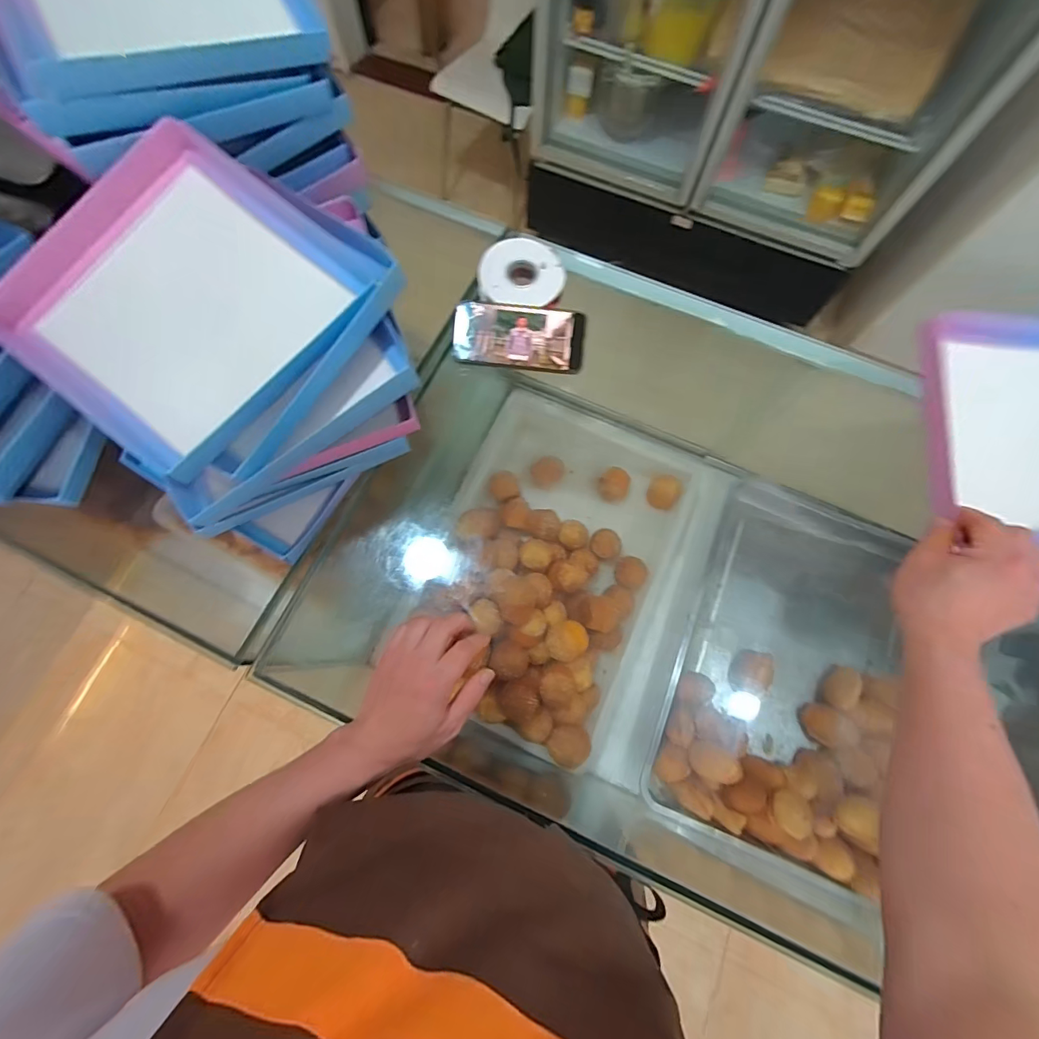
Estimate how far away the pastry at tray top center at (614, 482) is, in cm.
84.4
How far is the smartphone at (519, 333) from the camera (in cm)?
54.5
